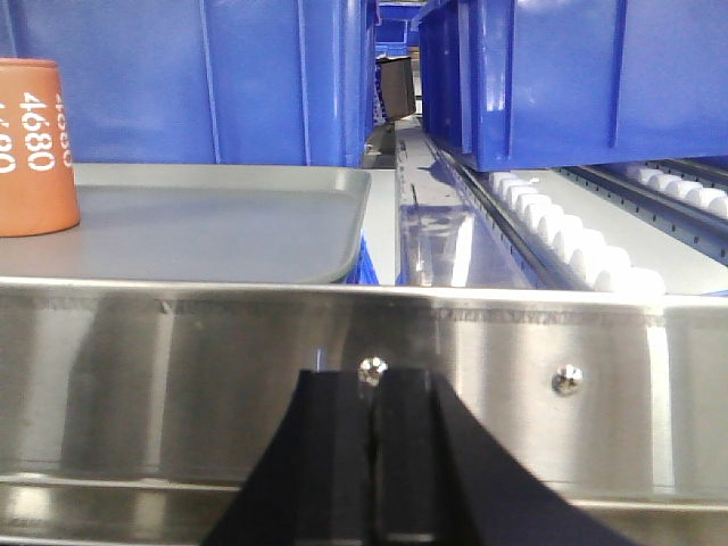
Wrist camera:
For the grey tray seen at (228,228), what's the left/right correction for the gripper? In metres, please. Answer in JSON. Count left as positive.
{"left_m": 0.074}
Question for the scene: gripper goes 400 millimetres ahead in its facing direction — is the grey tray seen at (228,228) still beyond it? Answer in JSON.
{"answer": false}
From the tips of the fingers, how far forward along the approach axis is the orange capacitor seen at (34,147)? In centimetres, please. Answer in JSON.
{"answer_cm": 16.9}
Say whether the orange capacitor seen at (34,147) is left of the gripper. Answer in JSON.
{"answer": true}
